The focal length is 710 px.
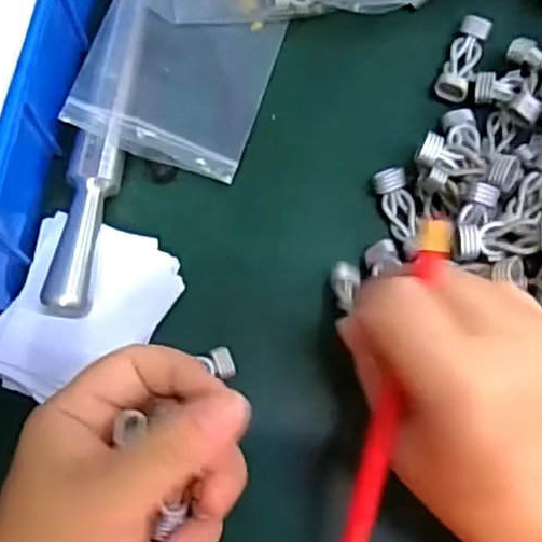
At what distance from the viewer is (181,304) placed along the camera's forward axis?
0.327 meters

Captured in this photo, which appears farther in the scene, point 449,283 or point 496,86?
point 496,86

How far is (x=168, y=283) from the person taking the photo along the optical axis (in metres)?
0.323

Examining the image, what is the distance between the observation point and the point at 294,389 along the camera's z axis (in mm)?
326

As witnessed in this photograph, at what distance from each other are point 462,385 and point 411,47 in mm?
202

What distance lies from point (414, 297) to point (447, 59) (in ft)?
0.574

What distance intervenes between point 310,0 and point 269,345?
0.560 ft

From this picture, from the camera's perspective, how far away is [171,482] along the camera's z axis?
0.222 m

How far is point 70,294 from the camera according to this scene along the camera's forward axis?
303mm

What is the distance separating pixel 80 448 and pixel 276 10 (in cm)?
23.4

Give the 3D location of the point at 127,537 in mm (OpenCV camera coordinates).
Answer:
(-45, 84, 218)

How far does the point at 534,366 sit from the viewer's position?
232mm

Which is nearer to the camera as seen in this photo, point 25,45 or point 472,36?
point 25,45

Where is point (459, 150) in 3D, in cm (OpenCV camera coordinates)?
(8.7, -5.5, 33.6)

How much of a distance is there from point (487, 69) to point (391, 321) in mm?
187

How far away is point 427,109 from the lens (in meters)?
0.354

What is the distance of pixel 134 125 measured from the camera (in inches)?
12.94

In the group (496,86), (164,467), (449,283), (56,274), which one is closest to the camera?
(164,467)

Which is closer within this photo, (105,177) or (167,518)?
(167,518)

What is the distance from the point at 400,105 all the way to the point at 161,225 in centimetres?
13.0

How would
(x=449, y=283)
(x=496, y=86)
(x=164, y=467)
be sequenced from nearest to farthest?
(x=164, y=467)
(x=449, y=283)
(x=496, y=86)

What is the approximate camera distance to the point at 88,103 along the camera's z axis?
0.323m

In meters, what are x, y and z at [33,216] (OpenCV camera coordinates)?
(-0.110, -0.025, 0.328)
